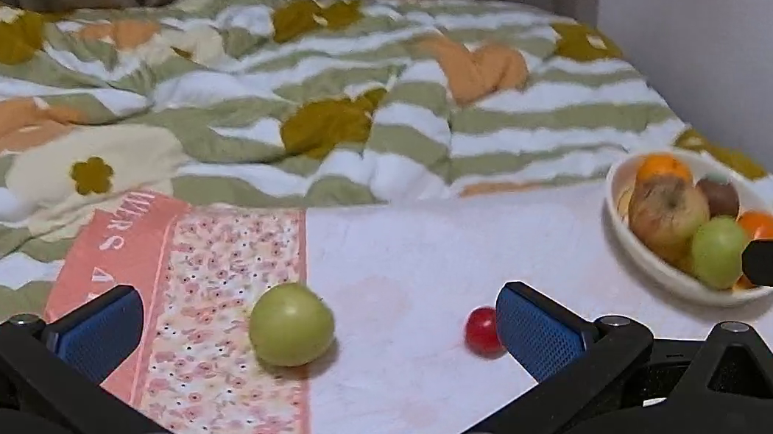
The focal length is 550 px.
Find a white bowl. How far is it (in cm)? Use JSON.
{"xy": [657, 274], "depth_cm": 36.3}
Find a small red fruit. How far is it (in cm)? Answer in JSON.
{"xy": [482, 329], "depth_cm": 34.1}
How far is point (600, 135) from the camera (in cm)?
86.5
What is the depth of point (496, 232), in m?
0.442
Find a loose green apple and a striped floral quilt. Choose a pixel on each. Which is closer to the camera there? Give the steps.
Loose green apple: at (291, 325), depth ≈ 32.7 cm
Striped floral quilt: at (282, 94), depth ≈ 99.1 cm
Depths: 32.7 < 99.1
Closer to the camera: loose green apple
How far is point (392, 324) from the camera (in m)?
0.372
